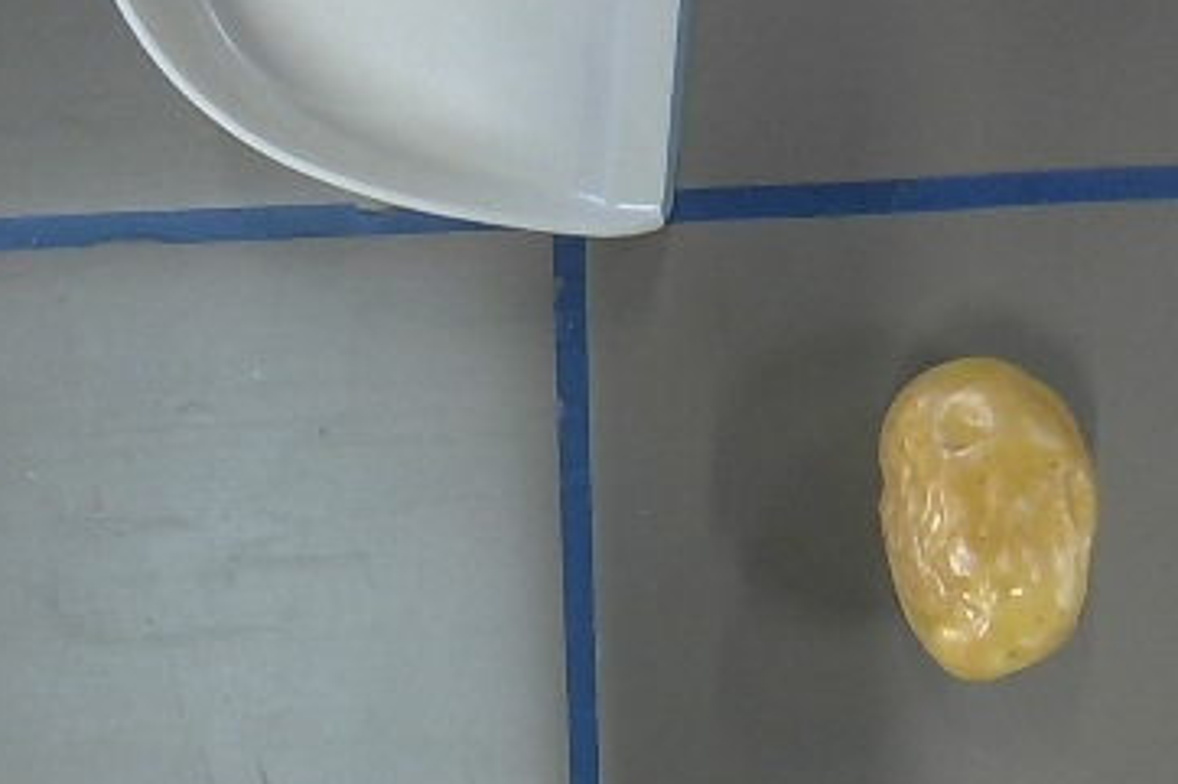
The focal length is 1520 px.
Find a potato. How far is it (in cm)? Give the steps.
Location: (984, 522)
Endpoints: (982, 358), (996, 676)
Apparent span = √((996 - 982)² + (676 - 358)²) = 318 px
True span ≈ 9.3 cm
Depth = focal length · true span / apparent span = 1520 · 9.3 / 318 = 44.5 cm
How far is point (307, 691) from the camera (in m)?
0.491
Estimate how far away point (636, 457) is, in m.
0.474
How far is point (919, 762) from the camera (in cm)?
49.8
